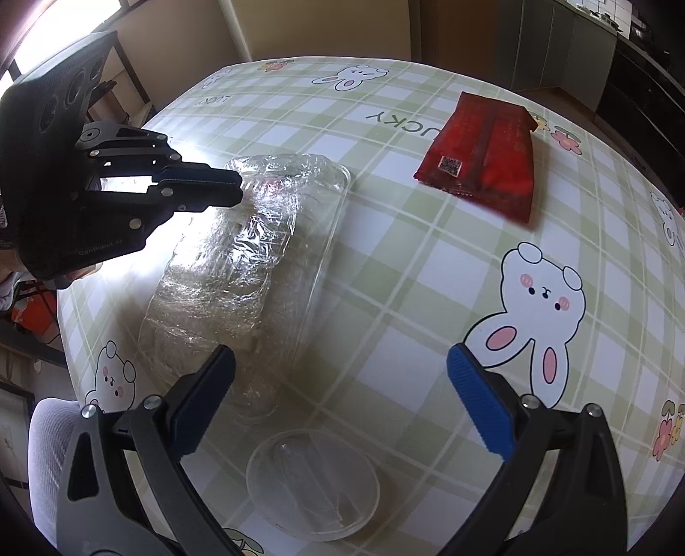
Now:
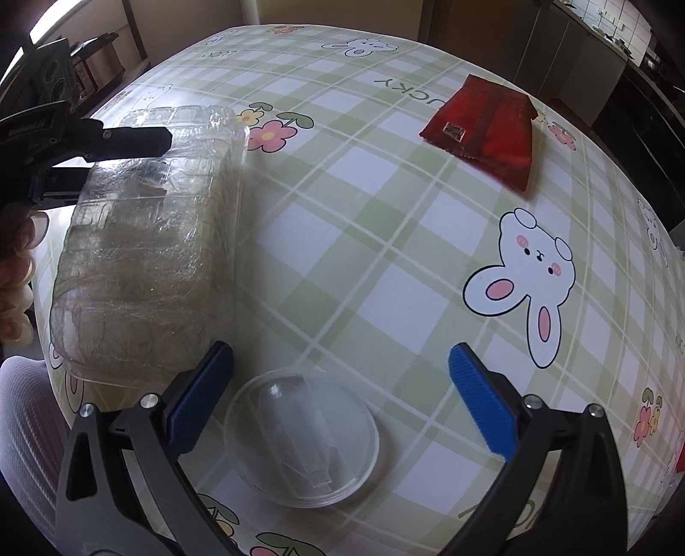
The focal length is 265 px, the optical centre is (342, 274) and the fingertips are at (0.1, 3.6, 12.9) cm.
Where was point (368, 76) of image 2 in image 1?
[359, 112]
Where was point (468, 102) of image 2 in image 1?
[462, 129]
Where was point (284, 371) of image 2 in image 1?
[295, 431]
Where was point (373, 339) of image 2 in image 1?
[373, 401]
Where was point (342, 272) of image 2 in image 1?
[341, 340]
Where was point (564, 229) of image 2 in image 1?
[572, 255]
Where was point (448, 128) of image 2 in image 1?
[444, 163]
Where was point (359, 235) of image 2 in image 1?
[356, 301]
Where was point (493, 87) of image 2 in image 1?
[488, 103]
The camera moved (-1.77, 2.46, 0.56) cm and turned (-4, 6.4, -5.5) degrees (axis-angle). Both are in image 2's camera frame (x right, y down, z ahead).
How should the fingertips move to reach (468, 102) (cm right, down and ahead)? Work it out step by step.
Match in image 1: (462, 129)
Lens distortion: too large to triangulate
Depth ≈ 17.1 cm
Right of the camera ≈ 10.7 cm
Down from the camera ≈ -14.6 cm
From the fingertips = (right, down, depth) − fingertips = (10.7, -14.6, 17.1) − (0.1, 3.6, 12.9) = (10.6, -18.2, 4.2) cm
Between the fingers? no
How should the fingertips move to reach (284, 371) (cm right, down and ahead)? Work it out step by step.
Match in image 1: (295, 431)
Lens distortion: too large to triangulate
Depth ≈ 10.9 cm
Right of the camera ≈ -2.6 cm
Down from the camera ≈ 4.3 cm
From the fingertips = (right, down, depth) − fingertips = (-2.6, 4.3, 10.9) − (0.1, 3.6, 12.9) = (-2.7, 0.7, -2.0) cm
Between the fingers? maybe
